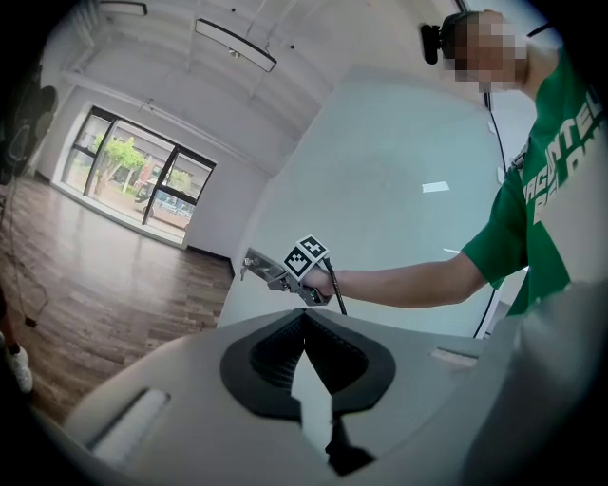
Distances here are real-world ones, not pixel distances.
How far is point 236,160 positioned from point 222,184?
54.0 centimetres

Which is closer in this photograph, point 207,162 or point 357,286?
point 357,286

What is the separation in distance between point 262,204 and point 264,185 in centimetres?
50.7

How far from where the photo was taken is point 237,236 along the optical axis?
9.556 ft

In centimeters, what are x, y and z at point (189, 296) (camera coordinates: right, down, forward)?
(-136.1, 67.2, 138.5)

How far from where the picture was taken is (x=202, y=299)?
1.475m

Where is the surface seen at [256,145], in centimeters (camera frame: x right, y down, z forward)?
(-92.9, -185.7, 243.0)

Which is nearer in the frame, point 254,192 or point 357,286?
point 357,286

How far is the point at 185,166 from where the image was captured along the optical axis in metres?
2.223

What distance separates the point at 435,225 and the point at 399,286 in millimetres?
436

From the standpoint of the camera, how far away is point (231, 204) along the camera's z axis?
105.30 inches

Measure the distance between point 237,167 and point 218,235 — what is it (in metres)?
1.438

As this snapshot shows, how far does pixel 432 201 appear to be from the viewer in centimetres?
48.0

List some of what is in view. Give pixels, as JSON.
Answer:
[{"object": "door", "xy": [380, 180]}]

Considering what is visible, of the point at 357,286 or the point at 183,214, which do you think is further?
the point at 183,214

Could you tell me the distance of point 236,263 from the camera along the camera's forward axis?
107.11 inches

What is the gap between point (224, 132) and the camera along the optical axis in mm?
2070

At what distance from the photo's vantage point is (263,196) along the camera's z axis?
9.105 feet
